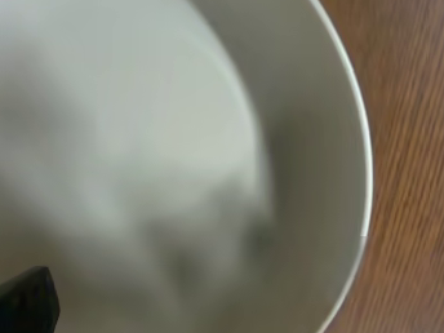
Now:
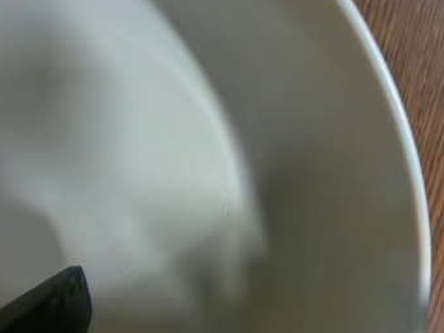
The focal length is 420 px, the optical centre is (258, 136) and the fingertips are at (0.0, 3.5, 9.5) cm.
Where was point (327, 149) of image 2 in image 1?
[316, 108]
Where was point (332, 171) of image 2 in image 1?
[320, 123]
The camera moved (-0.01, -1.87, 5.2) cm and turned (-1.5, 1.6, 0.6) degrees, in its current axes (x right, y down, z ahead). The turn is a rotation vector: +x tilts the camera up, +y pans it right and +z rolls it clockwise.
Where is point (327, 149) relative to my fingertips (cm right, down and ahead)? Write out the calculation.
In image 1: (316, 108)
Lens distortion: small
Corrected for the turn = (316, 108) rotated by (1.5, -1.6, -0.6) degrees = (304, 97)
Disparity in y = 97 - 149 = -52 px
Pixels from centre = 97 - 136 = -39 px
Depth = (focal length · move down - pixels from centre · move ahead) / disparity = (420 · (-1.87) - (-39) · 5.2) / (-52) = (-785.4 - (-202.8)) / (-52) = -582.6 / (-52) = 11.2 cm
Right of the camera = (x - centre x) · depth / focal length = (327 - 258) · 11.2 / 420 = 1.8 cm
Down from the camera = (y - centre y) · depth / focal length = (149 - 136) · 11.2 / 420 = 0.3 cm
Offset = (right, down, depth) - fingertips = (1.8, 0.3, 11.2) - (0.0, 3.5, 9.5) = (1.8, -3.2, 1.7) cm
If I closed now, would that point be between the fingertips? no
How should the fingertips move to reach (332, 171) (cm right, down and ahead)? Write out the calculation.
In image 1: (320, 123)
Lens distortion: small
Corrected for the turn = (320, 123) rotated by (1.5, -1.6, -0.6) degrees = (308, 111)
Disparity in y = 111 - 171 = -60 px
Pixels from centre = 111 - 136 = -25 px
Depth = (focal length · move down - pixels from centre · move ahead) / disparity = (420 · (-1.87) - (-25) · 5.2) / (-60) = (-785.4 - (-130)) / (-60) = -655.4 / (-60) = 10.9 cm
Right of the camera = (x - centre x) · depth / focal length = (332 - 258) · 10.9 / 420 = 1.9 cm
Down from the camera = (y - centre y) · depth / focal length = (171 - 136) · 10.9 / 420 = 0.9 cm
Offset = (right, down, depth) - fingertips = (1.9, 0.9, 10.9) - (0.0, 3.5, 9.5) = (1.9, -2.6, 1.4) cm
If I closed now, would that point be between the fingertips? no
